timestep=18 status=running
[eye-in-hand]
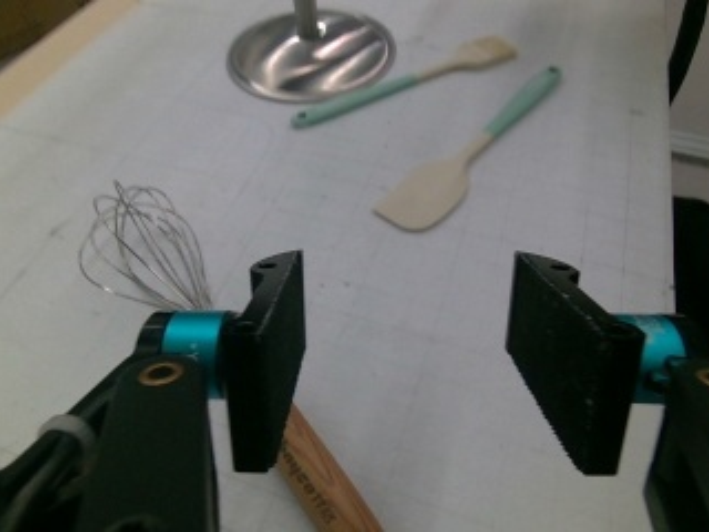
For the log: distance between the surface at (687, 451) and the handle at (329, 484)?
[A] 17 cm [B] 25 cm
A
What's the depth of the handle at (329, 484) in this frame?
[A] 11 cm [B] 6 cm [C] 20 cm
C
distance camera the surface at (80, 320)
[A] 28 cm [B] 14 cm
A
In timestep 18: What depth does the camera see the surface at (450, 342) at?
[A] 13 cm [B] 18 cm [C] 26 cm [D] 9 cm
C
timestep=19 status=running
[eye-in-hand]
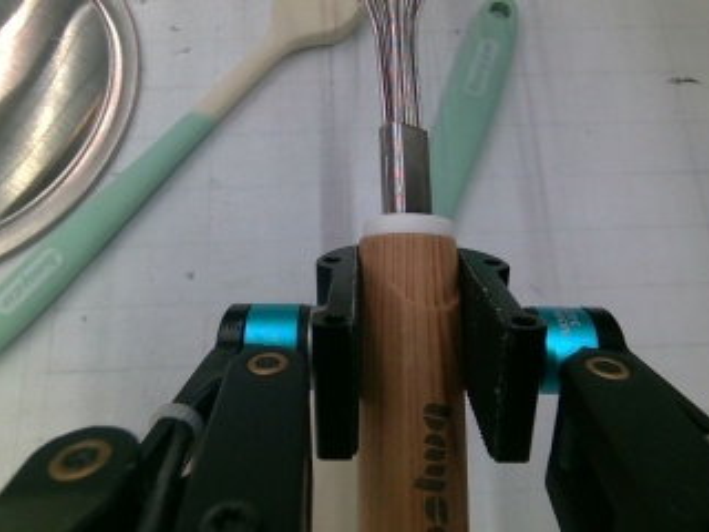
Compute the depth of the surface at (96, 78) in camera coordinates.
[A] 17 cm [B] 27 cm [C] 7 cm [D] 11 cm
A
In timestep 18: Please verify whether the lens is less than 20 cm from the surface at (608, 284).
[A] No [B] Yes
A
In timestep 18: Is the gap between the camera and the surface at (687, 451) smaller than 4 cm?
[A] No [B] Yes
A
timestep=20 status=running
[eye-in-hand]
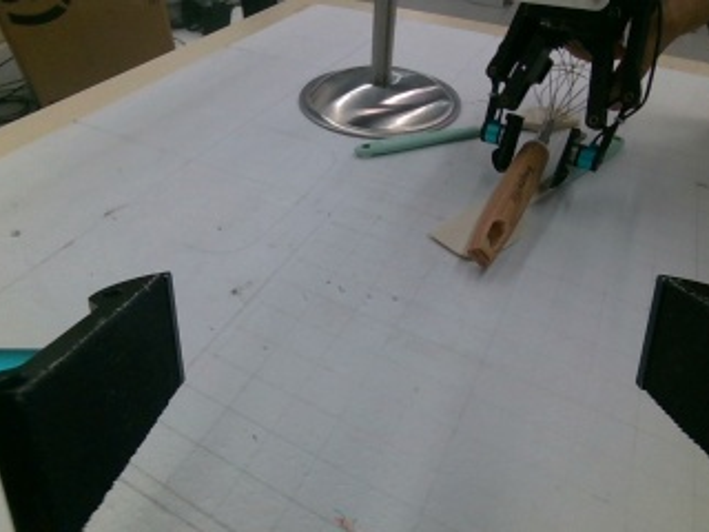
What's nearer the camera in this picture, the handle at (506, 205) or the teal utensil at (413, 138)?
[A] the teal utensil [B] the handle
B
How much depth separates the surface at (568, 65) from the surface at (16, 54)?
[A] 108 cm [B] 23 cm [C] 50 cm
A
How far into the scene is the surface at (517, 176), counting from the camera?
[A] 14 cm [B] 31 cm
B
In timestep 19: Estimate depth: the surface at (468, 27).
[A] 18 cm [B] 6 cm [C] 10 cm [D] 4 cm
A
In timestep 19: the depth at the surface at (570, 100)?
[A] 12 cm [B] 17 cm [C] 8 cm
B
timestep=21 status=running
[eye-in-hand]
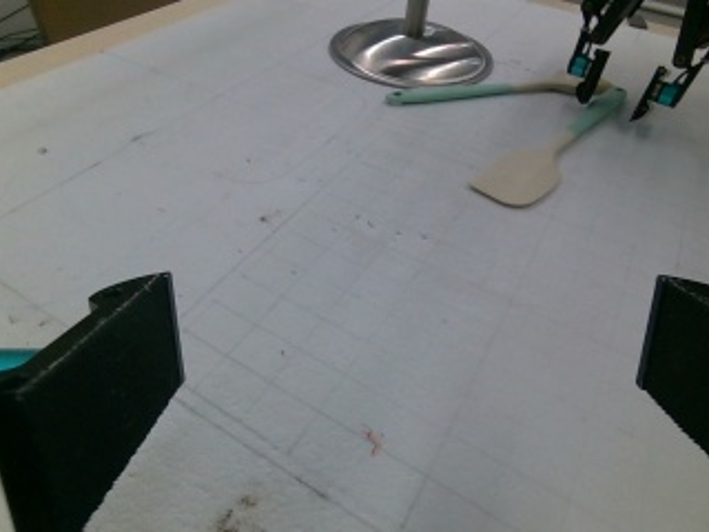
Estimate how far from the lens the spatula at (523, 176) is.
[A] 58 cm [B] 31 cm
B
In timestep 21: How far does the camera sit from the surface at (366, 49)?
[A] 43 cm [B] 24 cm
A
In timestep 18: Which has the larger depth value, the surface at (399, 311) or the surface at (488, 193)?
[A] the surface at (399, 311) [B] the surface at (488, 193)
B
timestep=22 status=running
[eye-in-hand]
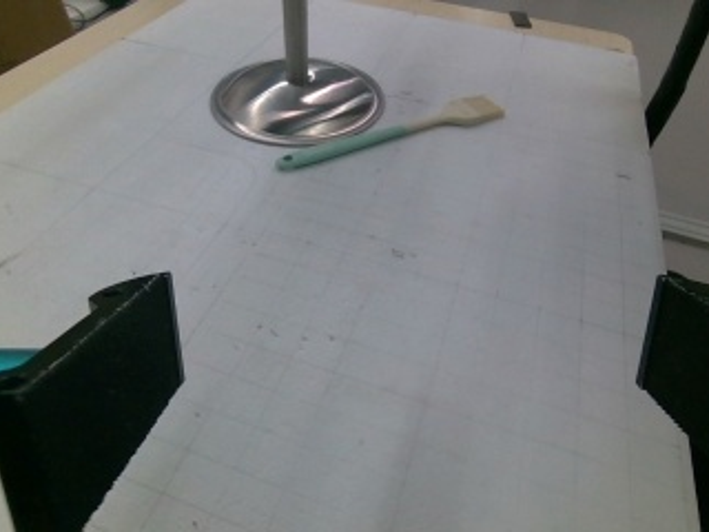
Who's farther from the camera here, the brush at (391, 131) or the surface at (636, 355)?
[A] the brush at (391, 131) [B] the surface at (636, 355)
A
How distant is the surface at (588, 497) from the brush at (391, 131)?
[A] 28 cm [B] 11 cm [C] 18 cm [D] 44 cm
A
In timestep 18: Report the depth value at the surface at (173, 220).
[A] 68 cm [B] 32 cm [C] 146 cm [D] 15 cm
B
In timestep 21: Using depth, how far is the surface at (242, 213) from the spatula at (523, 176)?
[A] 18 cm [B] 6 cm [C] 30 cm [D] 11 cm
A
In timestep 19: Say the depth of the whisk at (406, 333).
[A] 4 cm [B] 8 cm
B
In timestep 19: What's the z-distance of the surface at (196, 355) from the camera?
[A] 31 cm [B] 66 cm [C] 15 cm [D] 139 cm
C
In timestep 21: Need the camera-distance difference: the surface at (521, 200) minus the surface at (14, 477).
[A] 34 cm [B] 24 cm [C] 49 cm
B
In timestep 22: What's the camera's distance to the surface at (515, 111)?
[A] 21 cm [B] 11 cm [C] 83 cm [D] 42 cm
D
